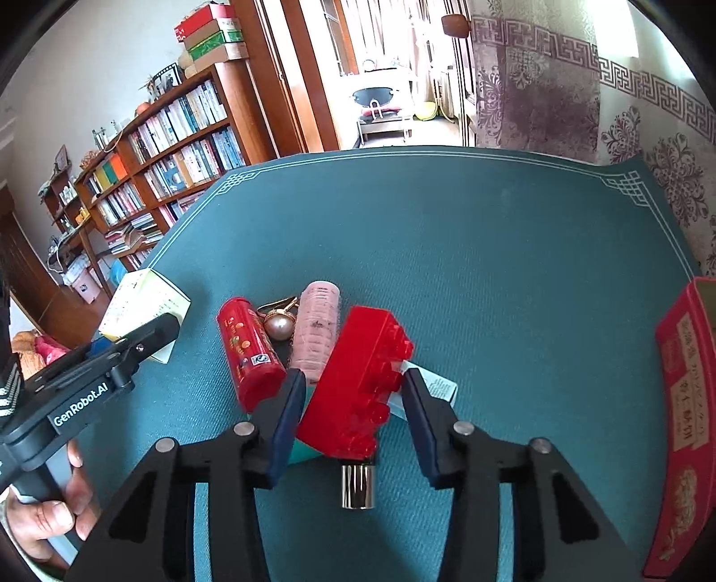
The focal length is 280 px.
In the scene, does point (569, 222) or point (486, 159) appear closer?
point (569, 222)

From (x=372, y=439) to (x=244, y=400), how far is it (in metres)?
0.07

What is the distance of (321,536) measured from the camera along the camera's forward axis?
108mm

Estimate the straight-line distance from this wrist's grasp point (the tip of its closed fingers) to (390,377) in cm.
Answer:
2.2

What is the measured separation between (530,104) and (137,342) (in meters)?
0.51

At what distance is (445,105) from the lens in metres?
3.03

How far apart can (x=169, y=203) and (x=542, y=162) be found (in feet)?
5.54

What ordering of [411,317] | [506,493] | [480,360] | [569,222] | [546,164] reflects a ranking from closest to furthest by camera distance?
1. [506,493]
2. [480,360]
3. [411,317]
4. [569,222]
5. [546,164]

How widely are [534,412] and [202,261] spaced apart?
1.141 ft

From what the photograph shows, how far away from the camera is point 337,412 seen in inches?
3.98

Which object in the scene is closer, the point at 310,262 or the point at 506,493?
the point at 506,493

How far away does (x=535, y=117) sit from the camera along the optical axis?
0.27 metres

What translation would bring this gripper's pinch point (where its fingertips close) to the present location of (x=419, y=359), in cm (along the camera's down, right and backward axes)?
(-0.4, 3.9, -3.4)

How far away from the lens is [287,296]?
0.22 m

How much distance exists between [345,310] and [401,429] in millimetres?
94

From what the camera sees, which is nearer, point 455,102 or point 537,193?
point 537,193

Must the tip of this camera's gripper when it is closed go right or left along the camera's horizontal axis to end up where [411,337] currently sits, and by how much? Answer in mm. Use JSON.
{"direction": "right", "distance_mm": 36}

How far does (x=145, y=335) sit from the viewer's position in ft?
0.41

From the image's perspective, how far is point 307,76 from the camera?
5.242 ft

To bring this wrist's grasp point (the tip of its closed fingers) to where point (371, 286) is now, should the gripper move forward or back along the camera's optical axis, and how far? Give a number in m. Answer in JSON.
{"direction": "forward", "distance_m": 0.078}

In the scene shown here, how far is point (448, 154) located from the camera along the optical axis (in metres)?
0.33

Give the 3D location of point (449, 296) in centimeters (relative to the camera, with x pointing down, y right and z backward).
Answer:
(-0.8, 6.8, -18.6)

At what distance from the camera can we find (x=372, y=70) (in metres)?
3.10

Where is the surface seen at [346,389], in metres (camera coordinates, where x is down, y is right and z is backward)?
(0.032, -0.003, -0.105)

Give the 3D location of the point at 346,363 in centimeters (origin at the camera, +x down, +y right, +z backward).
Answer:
(2.3, -0.3, -11.1)

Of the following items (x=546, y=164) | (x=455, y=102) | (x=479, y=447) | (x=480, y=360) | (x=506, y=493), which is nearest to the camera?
(x=479, y=447)

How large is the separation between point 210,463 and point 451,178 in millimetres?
333
